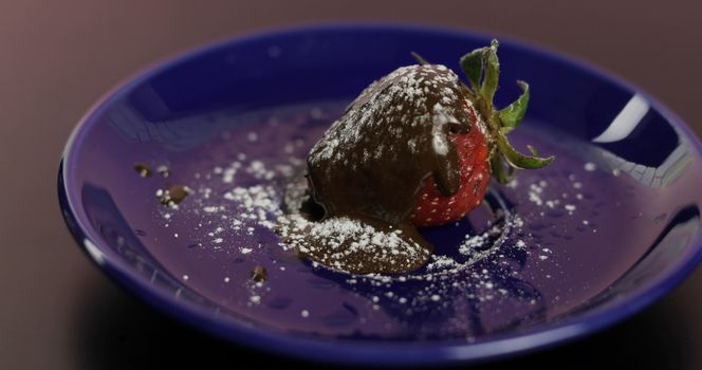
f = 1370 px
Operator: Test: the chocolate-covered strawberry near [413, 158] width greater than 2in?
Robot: No.
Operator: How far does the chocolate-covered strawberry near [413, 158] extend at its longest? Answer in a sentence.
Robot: The object referred to as the chocolate-covered strawberry near [413, 158] is roughly 2.5in long.
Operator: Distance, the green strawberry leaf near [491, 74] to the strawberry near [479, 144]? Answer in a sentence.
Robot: Taking depth into account, the green strawberry leaf near [491, 74] and the strawberry near [479, 144] are 0.6in apart.
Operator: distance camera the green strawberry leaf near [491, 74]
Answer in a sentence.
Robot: The z-distance from the camera to the green strawberry leaf near [491, 74] is 12.4in.
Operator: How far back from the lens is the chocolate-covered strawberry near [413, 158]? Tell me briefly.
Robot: The depth of the chocolate-covered strawberry near [413, 158] is 12.1in.
